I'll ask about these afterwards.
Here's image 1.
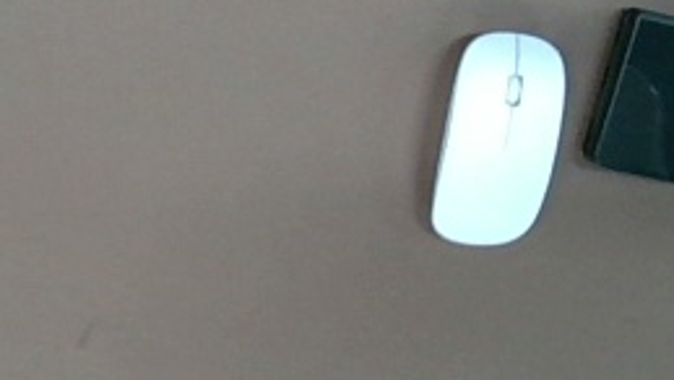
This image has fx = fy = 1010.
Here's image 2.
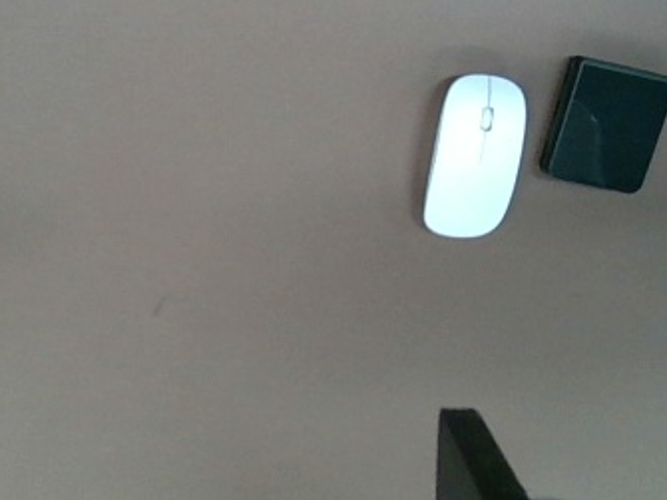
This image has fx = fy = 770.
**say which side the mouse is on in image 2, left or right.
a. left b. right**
b

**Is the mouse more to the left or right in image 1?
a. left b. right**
b

